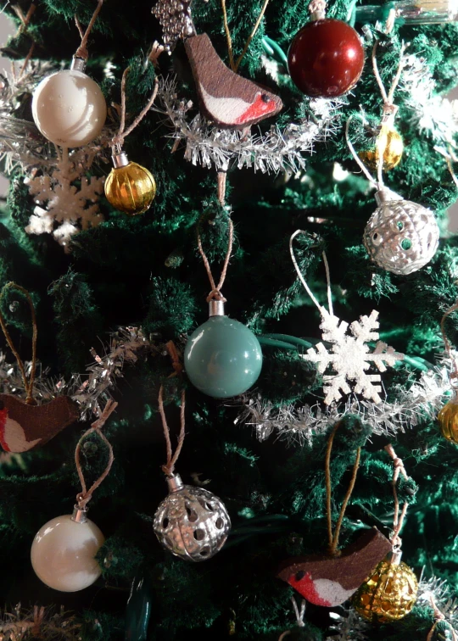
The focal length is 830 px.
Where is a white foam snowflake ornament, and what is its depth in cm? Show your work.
Position in the image: (64, 201)
Edge pixels: (52, 233), (80, 162)
Span in the image = √((80 - 52)² + (233 - 162)²) = 76 px
Actual span ≈ 3.2 cm
Distance from the camera = focal length × actual span / span in the image = 830 × 3.2 / 76 = 34.9 cm
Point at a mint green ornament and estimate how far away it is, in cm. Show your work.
Position in the image: (222, 355)
Edge pixels: (215, 301), (228, 398)
Span in the image = √((228 - 215)² + (398 - 301)²) = 98 px
Actual span ≈ 3.6 cm
Distance from the camera = focal length × actual span / span in the image = 830 × 3.6 / 98 = 30.5 cm
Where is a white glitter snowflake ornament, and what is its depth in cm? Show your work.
Position in the image: (347, 348)
Edge pixels: (294, 231), (376, 403)
Span in the image = √((376 - 294)² + (403 - 231)²) = 191 px
Actual span ≈ 7.6 cm
Distance from the camera = focal length × actual span / span in the image = 830 × 7.6 / 191 = 33.0 cm
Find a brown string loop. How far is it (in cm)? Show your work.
Position in the image: (328, 494)
Edge pixels: (333, 555), (338, 421)
Span in the image = √((338 - 333)² + (555 - 421)²) = 134 px
Actual span ≈ 5.1 cm
Distance from the camera = focal length × actual span / span in the image = 830 × 5.1 / 134 = 31.6 cm
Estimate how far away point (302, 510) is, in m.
0.329
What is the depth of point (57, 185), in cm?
34.6
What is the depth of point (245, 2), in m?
0.311
